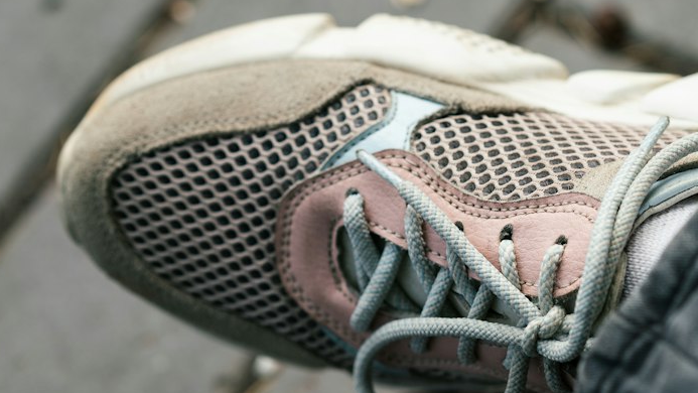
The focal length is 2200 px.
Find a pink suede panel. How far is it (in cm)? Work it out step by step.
Pixel: (389, 222)
Edges: (277, 246), (585, 252)
Apparent span = √((585 - 277)² + (252 - 246)²) = 308 px
True span ≈ 9.1 cm
Depth = focal length · true span / apparent span = 2200 · 9.1 / 308 = 65.0 cm
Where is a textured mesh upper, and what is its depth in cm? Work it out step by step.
Pixel: (235, 213)
Edges: (162, 279), (374, 86)
Apparent span = √((374 - 162)² + (279 - 86)²) = 287 px
True span ≈ 8.6 cm
Depth = focal length · true span / apparent span = 2200 · 8.6 / 287 = 65.9 cm
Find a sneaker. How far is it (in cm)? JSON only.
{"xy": [404, 189], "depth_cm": 63.5}
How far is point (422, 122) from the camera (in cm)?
65.9
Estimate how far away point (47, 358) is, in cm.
73.9
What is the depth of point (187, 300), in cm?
68.5
